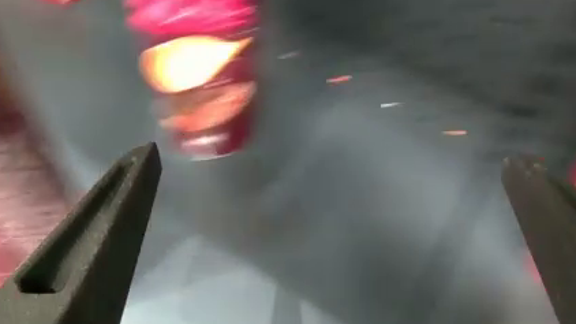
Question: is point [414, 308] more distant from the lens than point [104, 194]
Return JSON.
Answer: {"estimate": true}

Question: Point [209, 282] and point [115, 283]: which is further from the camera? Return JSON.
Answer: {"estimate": "point [209, 282]"}

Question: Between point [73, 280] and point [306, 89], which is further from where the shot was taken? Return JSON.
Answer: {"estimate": "point [306, 89]"}

